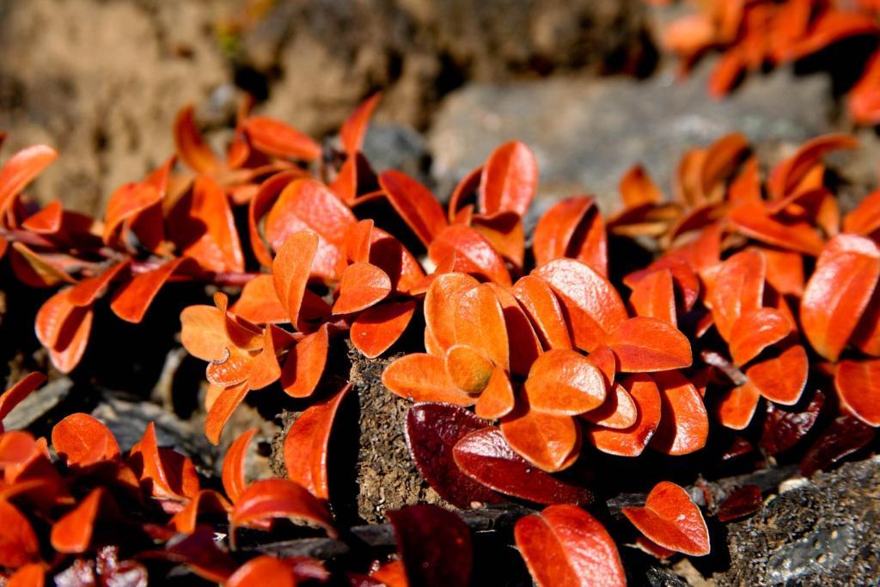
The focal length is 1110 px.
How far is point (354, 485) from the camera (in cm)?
18.4
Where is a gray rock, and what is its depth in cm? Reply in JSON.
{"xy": [619, 125], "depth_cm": 31.6}
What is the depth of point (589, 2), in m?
0.322
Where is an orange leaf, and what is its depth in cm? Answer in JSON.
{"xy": [313, 444], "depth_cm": 17.5}
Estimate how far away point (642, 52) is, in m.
0.337
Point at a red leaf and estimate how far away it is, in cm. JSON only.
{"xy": [510, 470], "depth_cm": 17.6}
